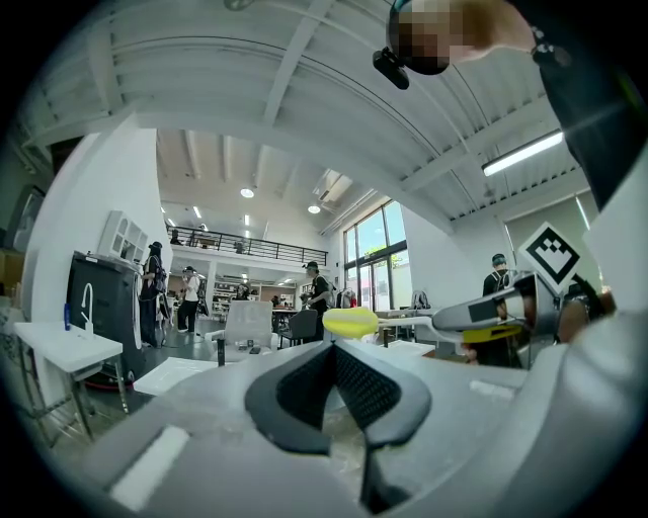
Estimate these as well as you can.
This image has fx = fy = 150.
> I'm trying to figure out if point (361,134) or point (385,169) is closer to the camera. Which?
Point (361,134)
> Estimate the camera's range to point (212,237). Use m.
5.47 m
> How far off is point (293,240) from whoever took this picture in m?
7.03 m
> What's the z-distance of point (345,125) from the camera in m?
1.24 m
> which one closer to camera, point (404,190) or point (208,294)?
Point (404,190)
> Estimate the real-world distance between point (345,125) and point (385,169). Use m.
0.80 m
